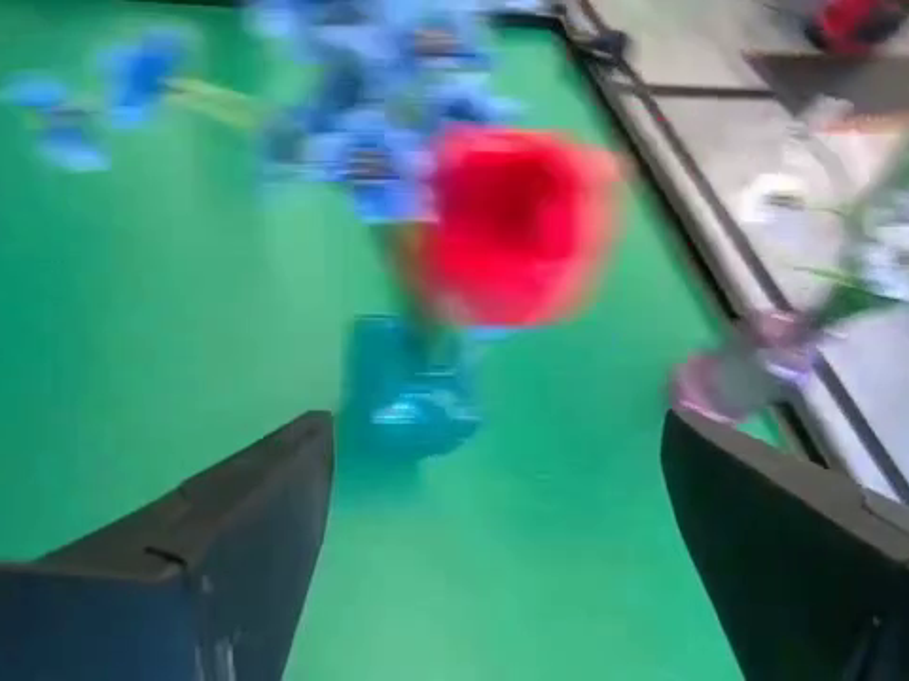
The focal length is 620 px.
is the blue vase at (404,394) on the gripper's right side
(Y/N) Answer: N
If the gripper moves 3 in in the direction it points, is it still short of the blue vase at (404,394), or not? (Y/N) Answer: Y
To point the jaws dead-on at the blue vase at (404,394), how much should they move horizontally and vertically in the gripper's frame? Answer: left by 1.3 in and down by 3.4 in
